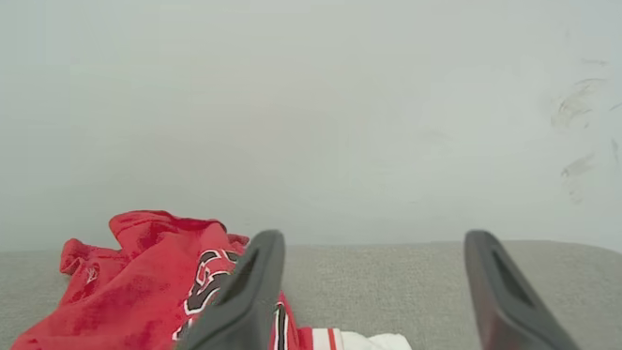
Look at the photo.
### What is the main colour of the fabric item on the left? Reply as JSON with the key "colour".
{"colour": "red"}

### If you measured from the camera, would the point at (29, 338) or the point at (444, 142) be closer?
The point at (29, 338)

### Roughly how far is the point at (109, 122) from the garment at pixel (145, 307) in the actual scene (centimetres)?
36.1 cm

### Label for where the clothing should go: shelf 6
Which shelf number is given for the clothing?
The clothing should go on shelf 6.

### Compute the depth of the garment at pixel (145, 307) in camera coordinates. Answer in centimetres.
35.9 cm

### How far is the point at (95, 38) from where the picture was taken (centimetres)?
61.3 cm

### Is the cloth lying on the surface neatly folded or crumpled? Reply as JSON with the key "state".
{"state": "crumpled"}

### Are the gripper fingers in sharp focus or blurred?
The gripper fingers look blurred.

